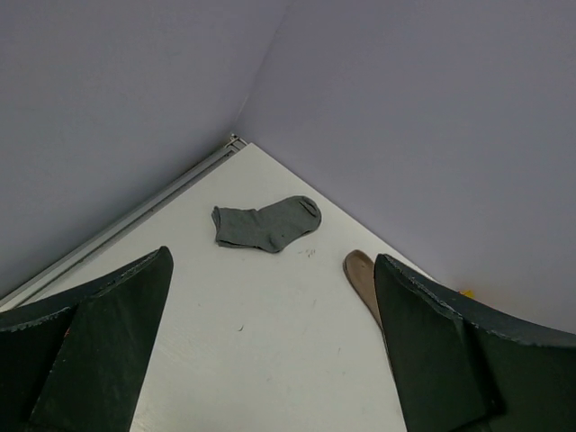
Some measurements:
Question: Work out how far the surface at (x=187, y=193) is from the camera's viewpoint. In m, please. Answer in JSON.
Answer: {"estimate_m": 0.631}

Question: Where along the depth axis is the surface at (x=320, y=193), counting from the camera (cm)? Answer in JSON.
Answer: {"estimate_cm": 80.3}

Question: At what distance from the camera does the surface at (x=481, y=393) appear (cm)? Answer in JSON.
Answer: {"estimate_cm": 6.8}

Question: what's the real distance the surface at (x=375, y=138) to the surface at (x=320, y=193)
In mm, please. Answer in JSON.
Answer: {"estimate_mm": 184}

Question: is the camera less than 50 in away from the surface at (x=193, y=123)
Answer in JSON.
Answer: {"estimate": true}

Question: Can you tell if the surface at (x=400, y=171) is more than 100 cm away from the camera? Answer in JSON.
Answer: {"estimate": false}

